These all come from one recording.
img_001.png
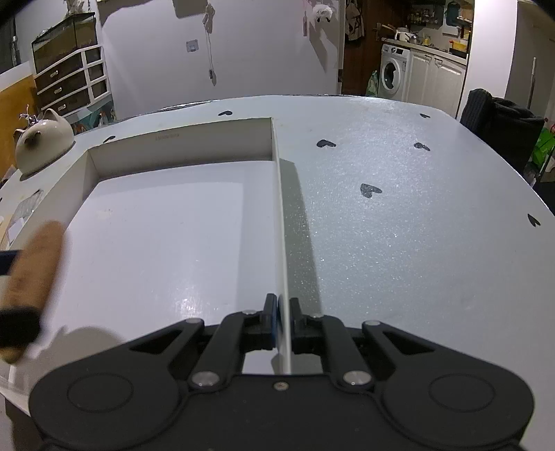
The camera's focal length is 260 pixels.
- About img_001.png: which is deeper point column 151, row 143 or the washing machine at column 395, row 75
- the washing machine at column 395, row 75
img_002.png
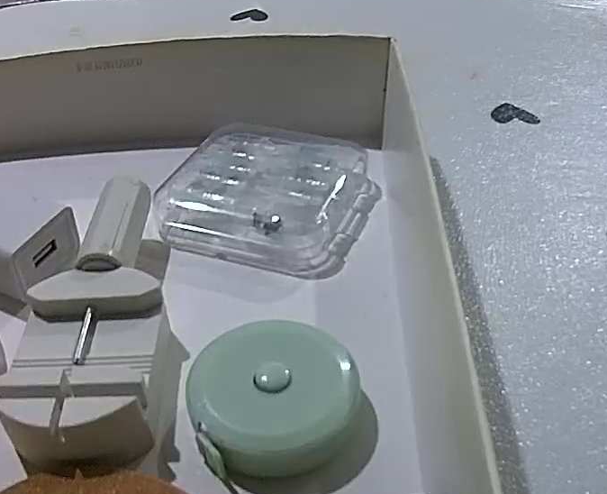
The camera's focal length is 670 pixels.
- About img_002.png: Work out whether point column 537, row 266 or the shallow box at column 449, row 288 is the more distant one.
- point column 537, row 266
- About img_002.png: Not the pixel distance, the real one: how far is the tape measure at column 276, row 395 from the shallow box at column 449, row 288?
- approx. 58 millimeters
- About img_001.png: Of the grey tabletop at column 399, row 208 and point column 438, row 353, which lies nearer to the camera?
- point column 438, row 353
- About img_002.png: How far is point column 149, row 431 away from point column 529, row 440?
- approx. 114 millimeters
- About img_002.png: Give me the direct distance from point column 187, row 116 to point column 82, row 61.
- approx. 63 millimeters
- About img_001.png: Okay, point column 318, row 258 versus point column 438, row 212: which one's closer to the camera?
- point column 318, row 258
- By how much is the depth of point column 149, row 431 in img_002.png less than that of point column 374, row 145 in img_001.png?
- 159 millimeters
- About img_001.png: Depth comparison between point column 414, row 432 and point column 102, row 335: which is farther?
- point column 102, row 335
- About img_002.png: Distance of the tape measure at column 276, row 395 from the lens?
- approx. 186 millimeters
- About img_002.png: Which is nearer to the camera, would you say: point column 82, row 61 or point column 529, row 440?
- point column 529, row 440
